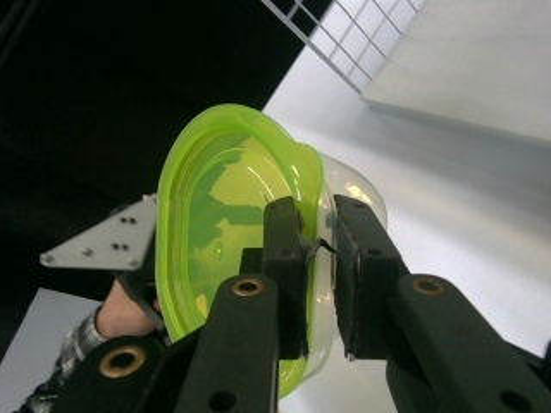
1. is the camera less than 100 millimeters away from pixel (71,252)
No.
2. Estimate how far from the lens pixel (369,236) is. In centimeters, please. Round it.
8
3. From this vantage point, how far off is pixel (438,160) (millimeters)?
271
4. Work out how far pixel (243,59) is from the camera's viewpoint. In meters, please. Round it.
1.21
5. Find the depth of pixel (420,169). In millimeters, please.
280
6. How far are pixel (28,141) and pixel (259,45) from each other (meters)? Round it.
0.73
